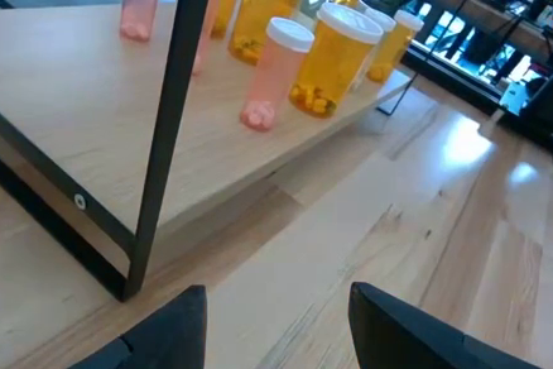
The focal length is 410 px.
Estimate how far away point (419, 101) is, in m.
0.547
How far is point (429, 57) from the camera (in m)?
0.655
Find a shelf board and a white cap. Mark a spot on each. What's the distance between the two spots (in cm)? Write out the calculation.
Shelf board: pixel (68, 80), depth ≈ 22.9 cm
White cap: pixel (288, 32), depth ≈ 22.7 cm
Offset across the image ≈ 12.6 cm
Depth offset = 22.9 - 22.7 = 0.2 cm
Straight-line distance = √(offset across the image² + depth offset²) = √(12.6² + 0.2²) = 12.6 cm
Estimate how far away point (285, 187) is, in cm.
30.7
